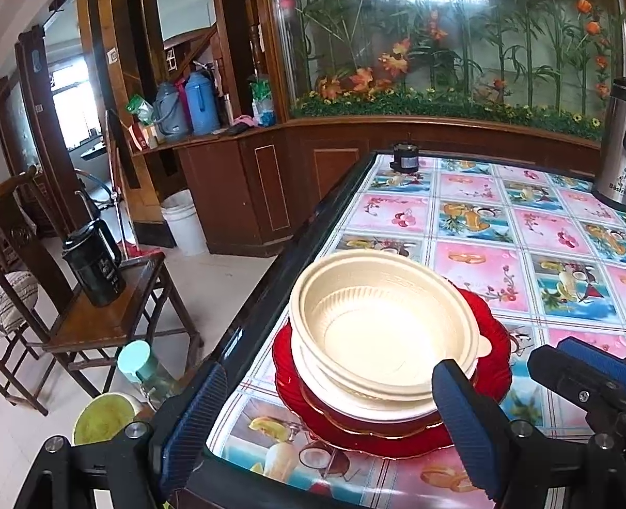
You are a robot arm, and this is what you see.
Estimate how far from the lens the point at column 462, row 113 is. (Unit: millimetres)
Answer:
1249 mm, roughly.
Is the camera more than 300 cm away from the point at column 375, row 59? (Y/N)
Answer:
N.
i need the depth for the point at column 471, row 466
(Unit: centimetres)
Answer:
It's roughly 7 cm from the lens.
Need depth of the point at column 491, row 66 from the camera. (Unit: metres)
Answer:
1.10 m, roughly.
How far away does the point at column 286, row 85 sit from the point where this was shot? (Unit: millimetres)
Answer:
Depth: 1446 mm.
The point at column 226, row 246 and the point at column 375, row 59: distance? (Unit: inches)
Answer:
Roughly 53 in.
